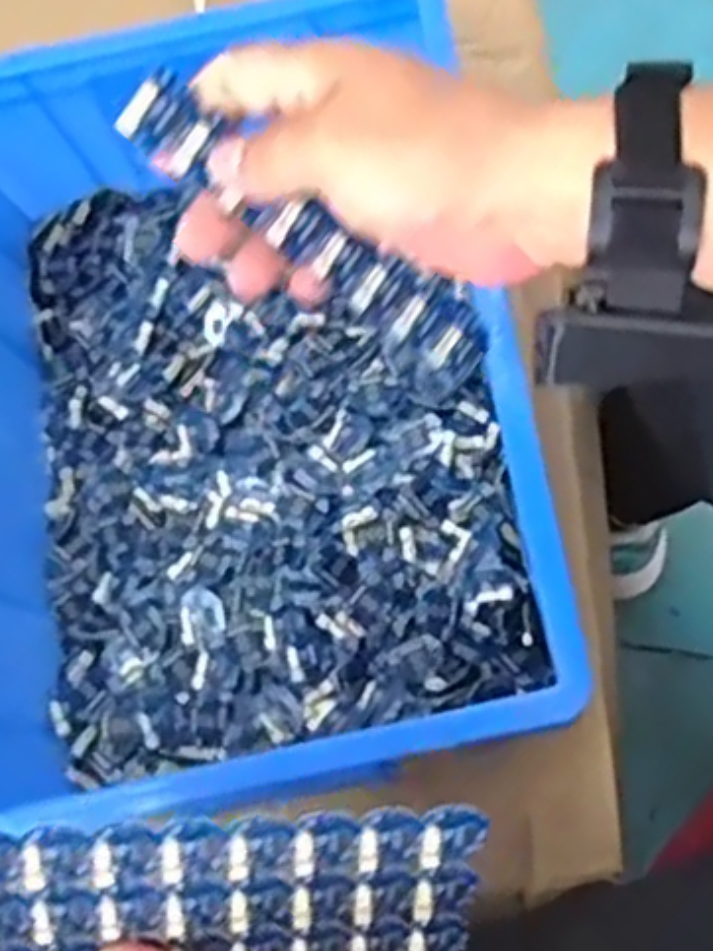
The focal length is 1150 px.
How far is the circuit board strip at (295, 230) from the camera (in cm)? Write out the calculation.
Edge pixels: (129, 103), (476, 360)
Physical size ≈ 16.6 cm
Size in the image = √((476 − 129)² + (360 − 103)²) = 432 px
Distance = focal length × physical size / size in the image = 1150 × 16.6 / 432 = 44.2 cm
